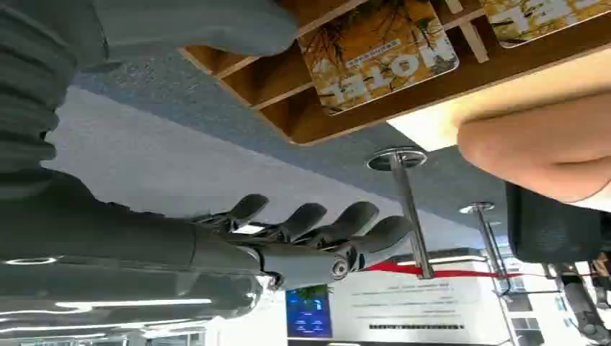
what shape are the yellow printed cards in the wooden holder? they're flat rectangles with rounded corners.
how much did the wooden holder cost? can't tell from the photo
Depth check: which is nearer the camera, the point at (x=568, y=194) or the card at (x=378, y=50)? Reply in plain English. Should be the card at (x=378, y=50).
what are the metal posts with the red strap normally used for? blocking off an area or guiding queues
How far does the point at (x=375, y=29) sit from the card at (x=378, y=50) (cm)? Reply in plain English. Best guess: 1.1 cm.
